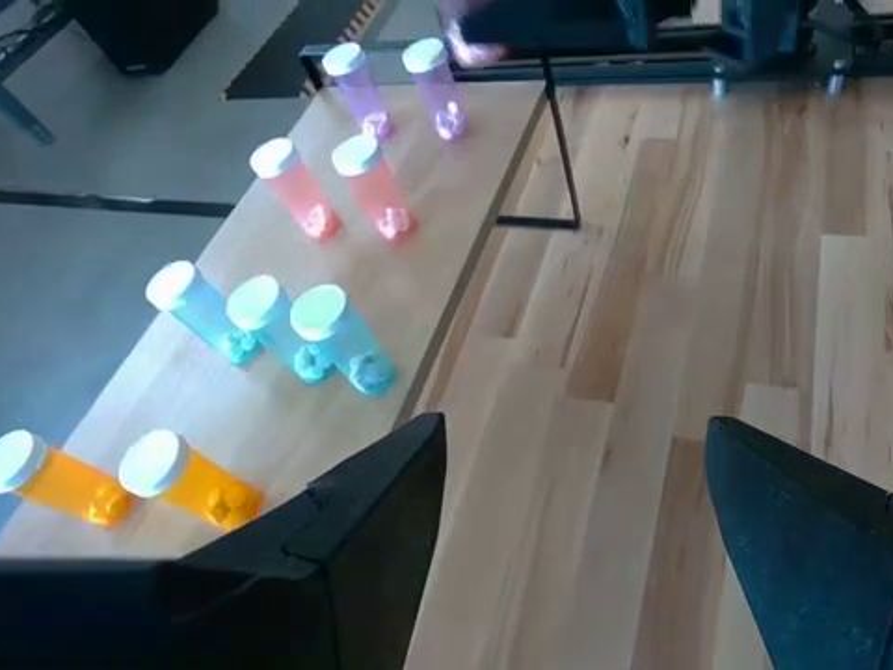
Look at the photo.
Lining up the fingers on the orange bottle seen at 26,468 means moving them 23 cm to the left and 8 cm down.
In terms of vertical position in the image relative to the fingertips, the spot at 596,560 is further down.
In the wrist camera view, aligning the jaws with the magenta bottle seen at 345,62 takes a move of 13 cm to the left and 9 cm up.
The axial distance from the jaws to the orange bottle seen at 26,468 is 12 cm.
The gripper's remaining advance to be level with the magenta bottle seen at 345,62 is 33 cm.
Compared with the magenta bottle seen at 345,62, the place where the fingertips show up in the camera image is lower.
